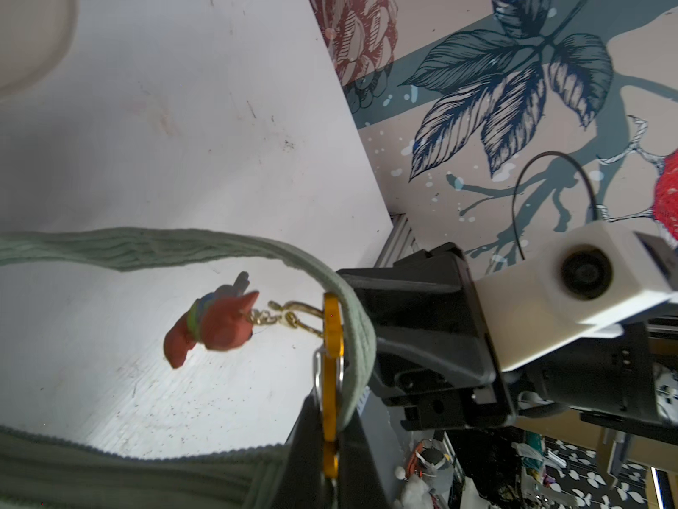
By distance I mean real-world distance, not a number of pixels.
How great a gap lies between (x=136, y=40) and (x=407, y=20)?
0.409 metres

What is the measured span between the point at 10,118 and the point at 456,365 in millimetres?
319

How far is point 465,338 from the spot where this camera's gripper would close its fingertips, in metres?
0.081

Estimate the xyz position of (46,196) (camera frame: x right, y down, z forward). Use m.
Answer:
(-0.217, -0.041, 0.204)

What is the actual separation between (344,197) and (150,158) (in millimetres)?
309

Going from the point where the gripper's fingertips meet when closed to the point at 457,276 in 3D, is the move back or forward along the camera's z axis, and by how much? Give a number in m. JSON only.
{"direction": "forward", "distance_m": 0.071}

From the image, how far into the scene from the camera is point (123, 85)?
24.4 centimetres

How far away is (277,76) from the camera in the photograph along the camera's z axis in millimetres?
388

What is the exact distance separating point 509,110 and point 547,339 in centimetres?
47.2

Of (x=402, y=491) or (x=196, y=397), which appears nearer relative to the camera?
(x=196, y=397)

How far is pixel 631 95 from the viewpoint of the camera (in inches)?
16.12

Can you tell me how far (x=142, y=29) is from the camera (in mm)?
257

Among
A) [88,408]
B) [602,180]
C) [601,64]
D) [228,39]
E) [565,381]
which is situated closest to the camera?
[565,381]

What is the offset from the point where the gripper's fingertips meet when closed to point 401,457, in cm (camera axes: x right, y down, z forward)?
(13.6, 36.5, 53.8)

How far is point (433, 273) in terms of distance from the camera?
161 mm

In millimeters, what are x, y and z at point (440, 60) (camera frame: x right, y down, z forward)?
(172, -308, 482)

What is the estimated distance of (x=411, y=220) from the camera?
72.1cm

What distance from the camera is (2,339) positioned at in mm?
186

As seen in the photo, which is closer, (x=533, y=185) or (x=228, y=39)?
(x=228, y=39)

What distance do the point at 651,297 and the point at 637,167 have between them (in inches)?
20.41

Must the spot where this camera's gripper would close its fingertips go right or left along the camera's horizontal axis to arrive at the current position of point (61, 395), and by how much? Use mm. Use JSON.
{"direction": "left", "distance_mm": 205}

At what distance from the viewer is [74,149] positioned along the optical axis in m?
0.217

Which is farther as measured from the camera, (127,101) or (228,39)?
(228,39)

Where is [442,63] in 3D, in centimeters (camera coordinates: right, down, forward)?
(17.4, -30.4, 48.4)

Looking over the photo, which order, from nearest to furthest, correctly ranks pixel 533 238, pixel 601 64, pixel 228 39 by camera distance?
pixel 228 39 → pixel 601 64 → pixel 533 238

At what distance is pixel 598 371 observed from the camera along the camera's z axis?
18.1 cm
